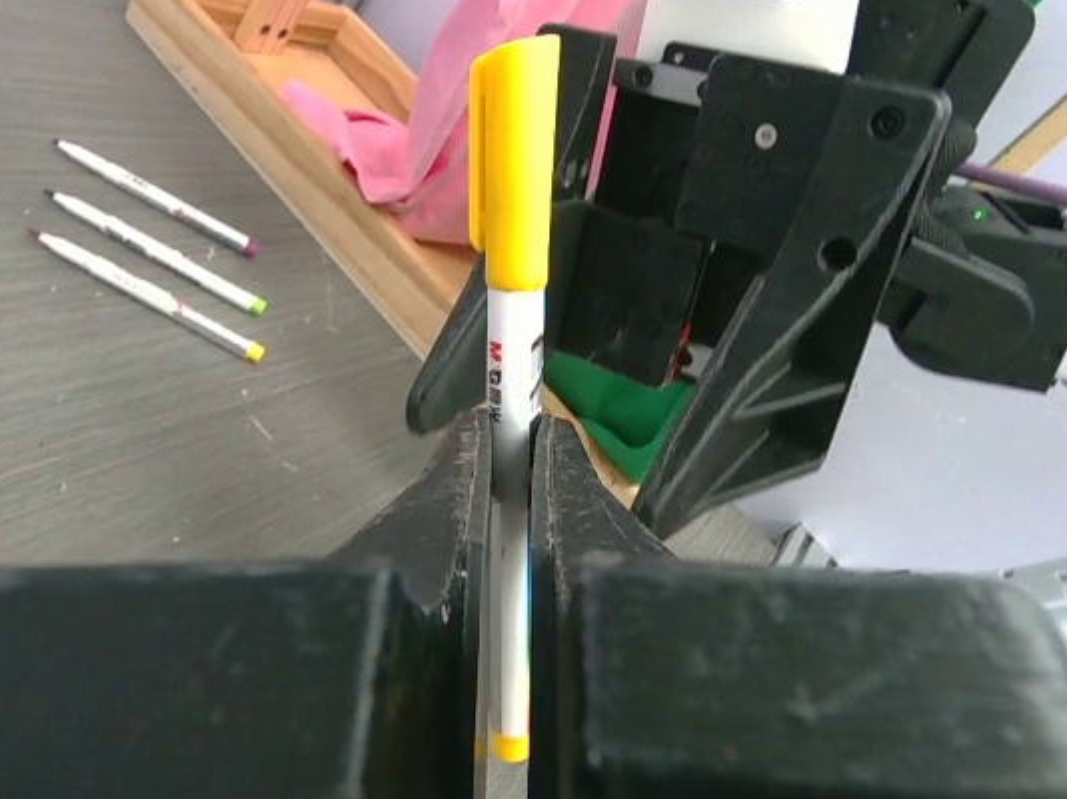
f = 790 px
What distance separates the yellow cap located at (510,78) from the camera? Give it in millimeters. 122 millimeters
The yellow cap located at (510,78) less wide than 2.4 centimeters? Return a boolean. True
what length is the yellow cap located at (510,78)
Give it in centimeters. 3.9 centimeters
